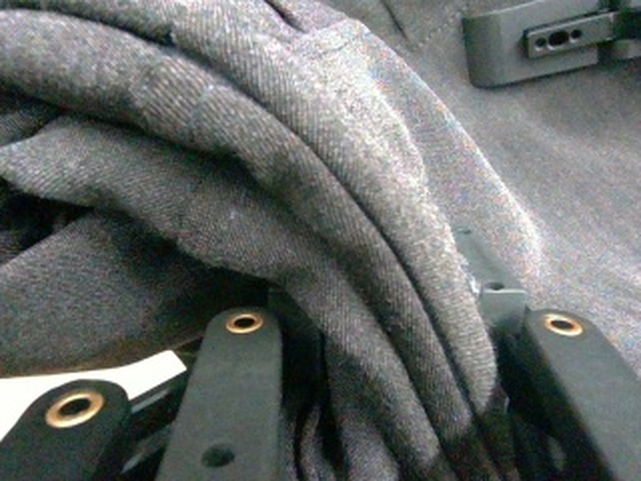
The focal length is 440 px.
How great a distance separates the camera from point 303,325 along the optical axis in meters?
0.076

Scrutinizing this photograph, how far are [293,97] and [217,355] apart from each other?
0.135ft

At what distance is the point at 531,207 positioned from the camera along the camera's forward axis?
0.435 ft

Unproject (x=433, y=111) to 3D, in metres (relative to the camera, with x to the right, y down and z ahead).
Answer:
(0.030, -0.034, 0.114)

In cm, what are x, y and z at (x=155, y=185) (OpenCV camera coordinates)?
(-2.6, -0.9, 6.9)

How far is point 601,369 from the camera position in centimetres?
6.2

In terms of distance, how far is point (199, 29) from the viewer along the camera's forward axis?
65mm

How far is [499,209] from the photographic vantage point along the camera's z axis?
0.117 m

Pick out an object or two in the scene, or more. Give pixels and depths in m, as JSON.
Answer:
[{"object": "grey cloth", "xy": [213, 181], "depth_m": 0.070}]

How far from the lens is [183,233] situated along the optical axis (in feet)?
0.228

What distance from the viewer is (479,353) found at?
70 millimetres

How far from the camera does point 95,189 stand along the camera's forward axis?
0.069m

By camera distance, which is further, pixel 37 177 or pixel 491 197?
pixel 491 197

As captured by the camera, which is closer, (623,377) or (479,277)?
(623,377)

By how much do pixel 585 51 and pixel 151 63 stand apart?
0.446 feet

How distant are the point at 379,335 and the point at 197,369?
2.9 centimetres

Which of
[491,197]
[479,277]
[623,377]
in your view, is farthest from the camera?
[491,197]

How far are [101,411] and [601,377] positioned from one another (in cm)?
7.1
